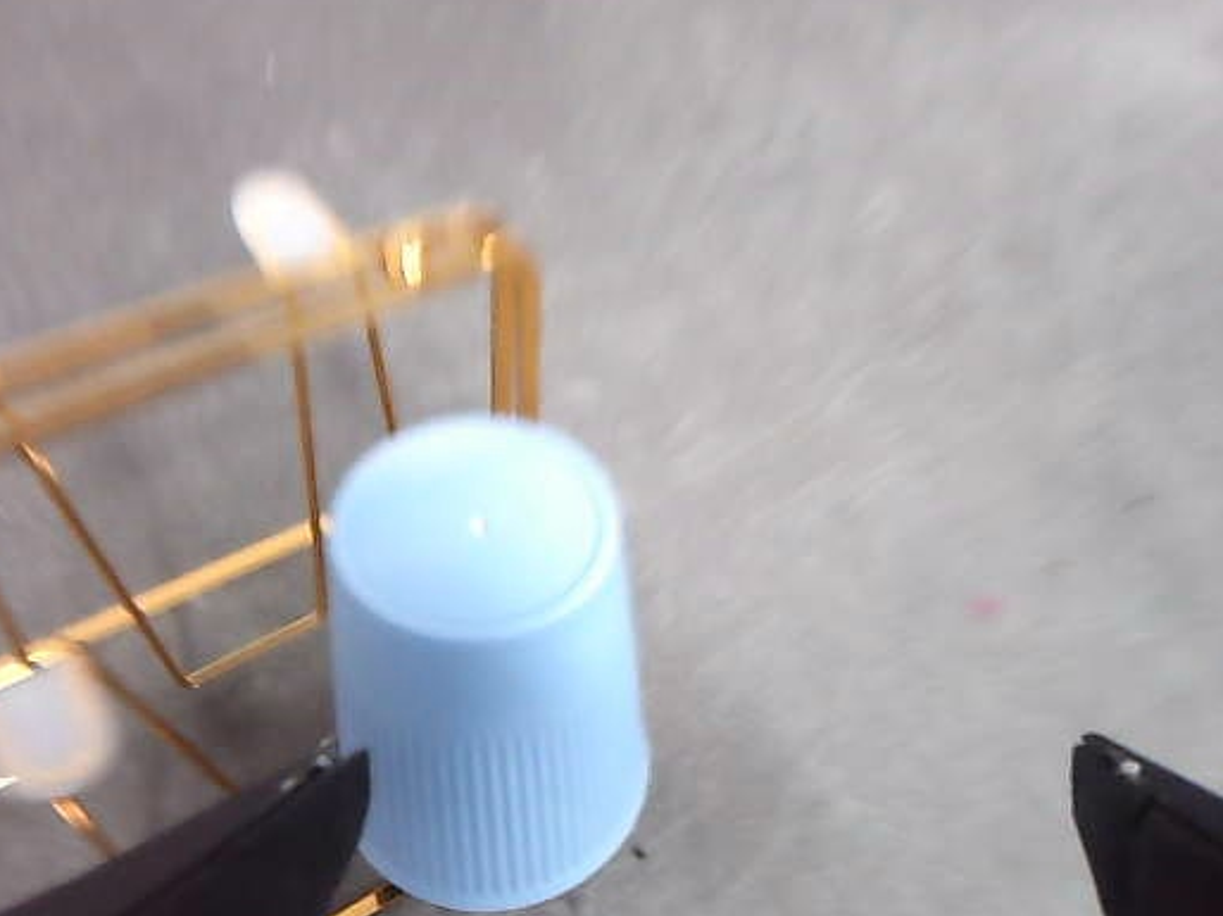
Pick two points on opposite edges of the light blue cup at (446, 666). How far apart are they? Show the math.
Real span ≈ 6.4 cm
Opposite edges: (335, 680), (635, 645)
Span in the image = √((635 - 335)² + (680 - 645)²) = 302 px
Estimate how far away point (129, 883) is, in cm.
9.3
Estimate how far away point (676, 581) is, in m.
0.39
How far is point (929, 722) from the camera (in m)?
0.37
